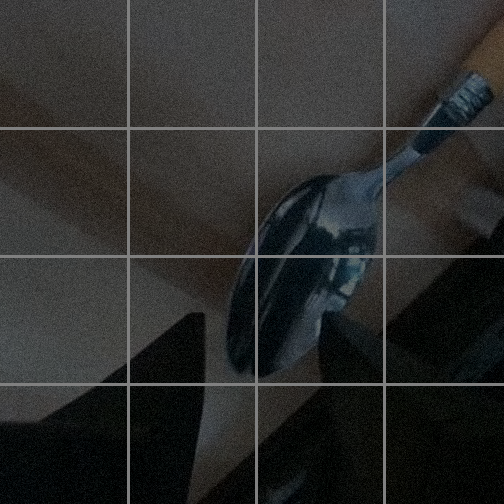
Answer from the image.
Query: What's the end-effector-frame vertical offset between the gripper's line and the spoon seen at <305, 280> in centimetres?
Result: up 0.6cm
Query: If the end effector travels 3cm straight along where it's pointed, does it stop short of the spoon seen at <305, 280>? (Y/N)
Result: N
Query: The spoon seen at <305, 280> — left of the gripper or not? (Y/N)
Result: N
